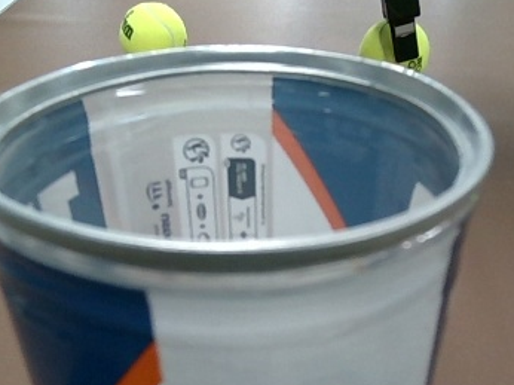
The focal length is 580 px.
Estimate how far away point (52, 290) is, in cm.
8.1
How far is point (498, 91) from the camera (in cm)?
57.3
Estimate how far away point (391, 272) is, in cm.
8.4
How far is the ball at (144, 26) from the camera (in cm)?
55.3
